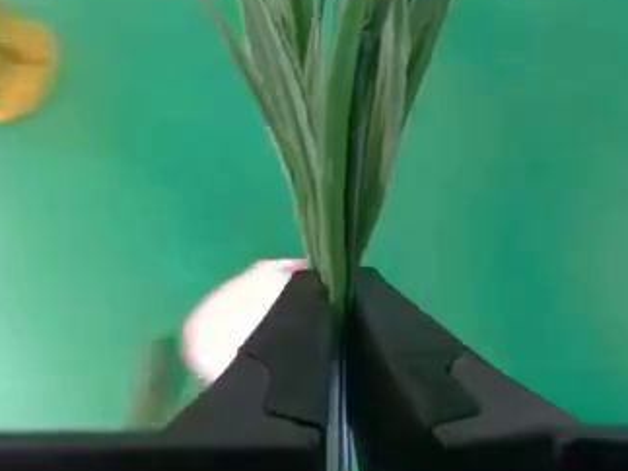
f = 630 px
Does the camera see point (294, 384) from a shorter distance than point (286, 250)?
A: No B: Yes
B
Work out how far point (284, 308) is from the camera's viewpoint.
A: 3.4 inches B: 7.4 inches C: 1.6 inches D: 0.7 inches
A
camera to point (80, 152) distance pls
A: 20.8 inches B: 12.3 inches C: 35.1 inches
B
Please report the distance between the lens and point (574, 316).
A: 8.2 inches B: 17.0 inches C: 35.3 inches
A
Which has the larger distance to the camera, point (529, 117) or point (189, 306)?
A: point (529, 117) B: point (189, 306)
B
How far apart, point to point, are point (189, 306) and point (294, 384)?
A: 4.0 inches B: 2.0 inches C: 8.1 inches
C
how far between point (80, 152) and point (574, 316)
A: 9.4 inches B: 73.2 inches C: 36.9 inches D: 18.6 inches
A
What is the distance between point (284, 308) and point (529, 117), measured point to point?
A: 4.4 inches B: 6.5 inches
B
